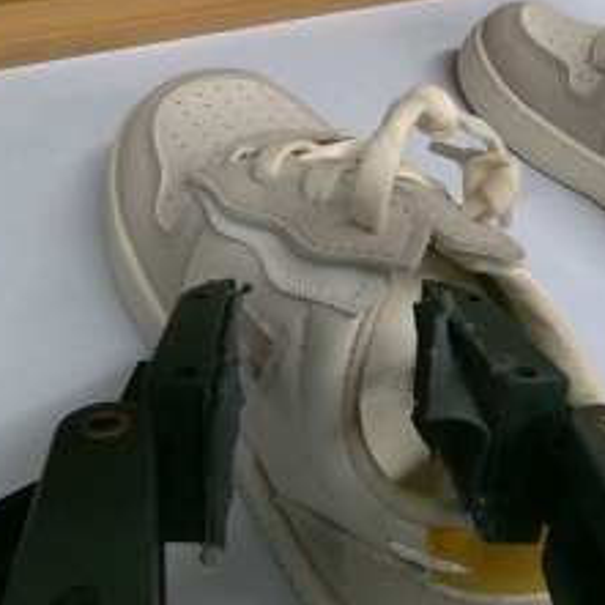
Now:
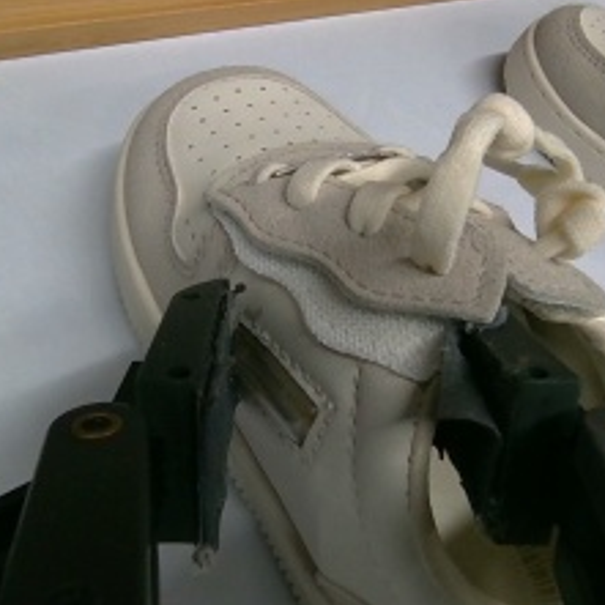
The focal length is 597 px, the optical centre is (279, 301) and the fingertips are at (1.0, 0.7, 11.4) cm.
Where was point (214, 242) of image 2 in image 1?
[192, 213]
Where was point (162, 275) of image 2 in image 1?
[149, 245]
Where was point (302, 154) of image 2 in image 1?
[270, 140]
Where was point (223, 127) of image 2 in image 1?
[204, 119]
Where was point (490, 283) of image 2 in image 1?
[416, 238]
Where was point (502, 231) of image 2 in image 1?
[435, 198]
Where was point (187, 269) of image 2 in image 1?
[169, 237]
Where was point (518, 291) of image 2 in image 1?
[444, 243]
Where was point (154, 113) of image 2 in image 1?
[143, 109]
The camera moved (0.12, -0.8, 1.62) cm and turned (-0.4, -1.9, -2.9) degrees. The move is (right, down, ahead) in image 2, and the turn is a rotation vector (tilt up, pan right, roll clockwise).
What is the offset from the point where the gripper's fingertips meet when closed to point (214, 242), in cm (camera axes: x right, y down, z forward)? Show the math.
Match in image 1: (192, 213)
Lens distortion: small
Corrected for the turn = (192, 213) rotated by (0.4, 1.9, 2.9) degrees = (217, 205)
Shift in y = 205 − 242 = -37 px
Pixels from centre = 205 − 301 = -96 px
Depth = (focal length × move down − pixels from centre × move ahead) ÷ shift = (597 × (-0.8) − (-96) × 1.62) ÷ (-37) = (-477.6 − (-155.52)) ÷ (-37) = -322.08 ÷ (-37) = 8.7 cm
Right of the camera = (x − centre x) × depth ÷ focal length = (214 − 279) × 8.7 ÷ 597 = -0.9 cm
Down from the camera = (y − centre y) × depth ÷ focal length = (242 − 301) × 8.7 ÷ 597 = -0.9 cm
Offset = (right, down, depth) − fingertips = (-0.9, -0.9, 8.7) − (1.0, 0.7, 11.4) = (-1.9, -1.6, -2.7) cm
Between the fingers? no
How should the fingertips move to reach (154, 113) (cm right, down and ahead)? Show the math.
Match in image 1: (143, 109)
Lens distortion: small
Corrected for the turn = (143, 109) rotated by (0.4, 1.9, 2.9) degrees = (173, 100)
Shift in x = 173 − 154 = 19 px
Pixels from centre = 173 − 279 = -106 px
Depth = (focal length × move right − pixels from centre × move ahead) ÷ shift = (597 × 0.12 − (-106) × 1.62) ÷ 19 = (71.64 − (-171.72)) ÷ 19 = 243.36 ÷ 19 = 12.8 cm
Right of the camera = (x − centre x) × depth ÷ focal length = (154 − 279) × 12.8 ÷ 597 = -2.7 cm
Down from the camera = (y − centre y) × depth ÷ focal length = (113 − 301) × 12.8 ÷ 597 = -4.0 cm
Offset = (right, down, depth) − fingertips = (-2.7, -4.0, 12.8) − (1.0, 0.7, 11.4) = (-3.7, -4.7, 1.4) cm
Between the fingers? no
